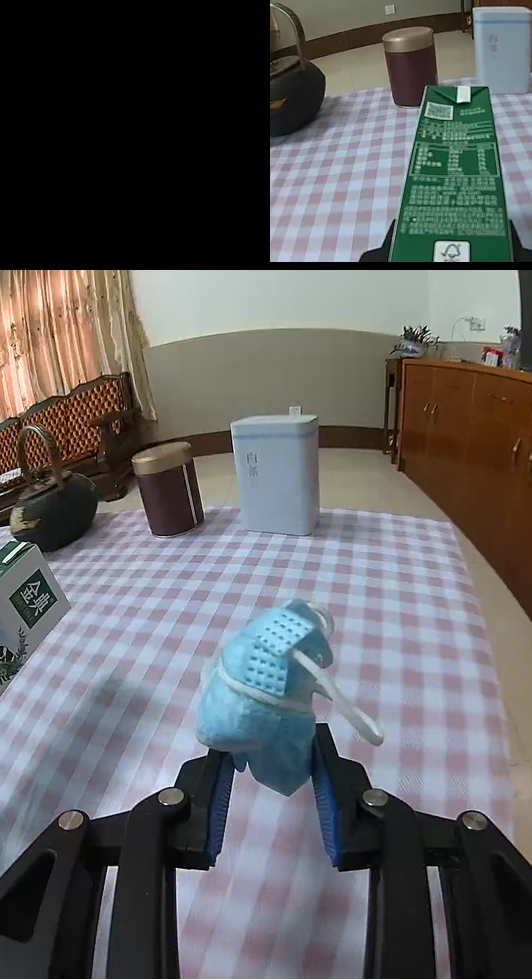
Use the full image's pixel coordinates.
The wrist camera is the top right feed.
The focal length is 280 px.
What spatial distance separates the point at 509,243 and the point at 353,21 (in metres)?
2.602

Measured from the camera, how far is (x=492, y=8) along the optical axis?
362mm

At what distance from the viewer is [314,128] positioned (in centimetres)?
40.0

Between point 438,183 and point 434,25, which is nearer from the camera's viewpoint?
point 438,183

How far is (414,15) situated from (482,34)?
7.669ft

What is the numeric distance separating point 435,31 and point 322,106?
2379mm

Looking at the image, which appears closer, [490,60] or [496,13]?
[496,13]

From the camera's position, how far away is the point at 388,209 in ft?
0.812

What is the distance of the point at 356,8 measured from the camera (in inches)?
92.67

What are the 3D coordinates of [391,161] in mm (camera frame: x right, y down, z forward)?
(-11, 33, 306)

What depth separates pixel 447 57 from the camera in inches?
77.71

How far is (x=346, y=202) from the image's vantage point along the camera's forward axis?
0.870 ft

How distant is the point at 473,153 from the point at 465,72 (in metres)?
1.641

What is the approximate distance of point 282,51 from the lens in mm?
2391

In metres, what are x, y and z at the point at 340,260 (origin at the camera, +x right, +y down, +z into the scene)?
(-0.053, 0.103, 0.208)

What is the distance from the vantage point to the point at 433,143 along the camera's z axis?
0.124 m

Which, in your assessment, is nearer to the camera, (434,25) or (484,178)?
(484,178)
